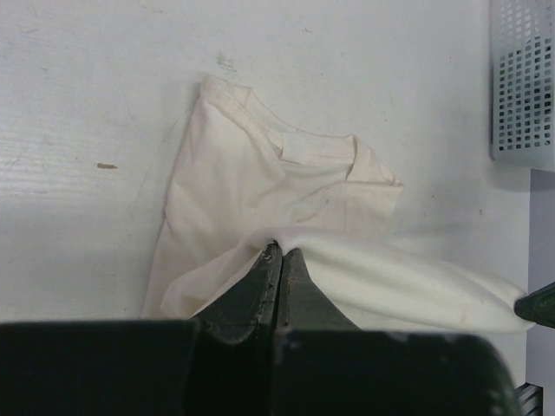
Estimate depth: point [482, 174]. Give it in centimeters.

Depth: 56.6 cm.

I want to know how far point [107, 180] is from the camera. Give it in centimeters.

The depth is 27.1 cm.

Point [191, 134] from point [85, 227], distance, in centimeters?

I get 10.3 cm.

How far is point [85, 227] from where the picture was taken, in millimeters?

It's 263 mm away.

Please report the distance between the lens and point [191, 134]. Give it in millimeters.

I'd estimate 302 mm.

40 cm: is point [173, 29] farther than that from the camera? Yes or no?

no

